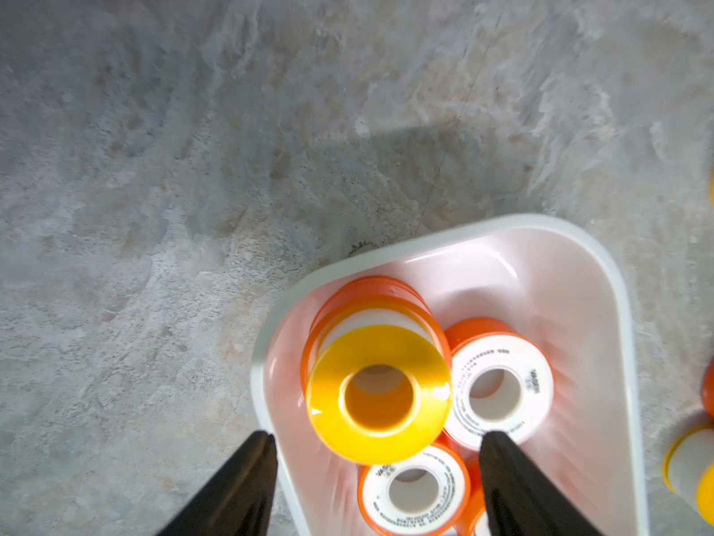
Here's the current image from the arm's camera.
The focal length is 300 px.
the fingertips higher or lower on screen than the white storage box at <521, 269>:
Lower.
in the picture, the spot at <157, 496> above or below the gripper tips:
Below.
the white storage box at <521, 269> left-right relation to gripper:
Right.
